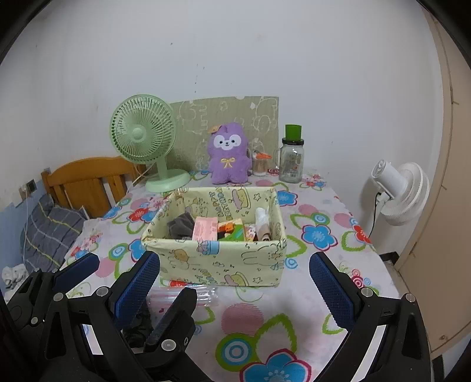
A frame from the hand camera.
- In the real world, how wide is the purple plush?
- roughly 12.8 cm
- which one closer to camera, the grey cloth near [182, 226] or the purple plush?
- the grey cloth
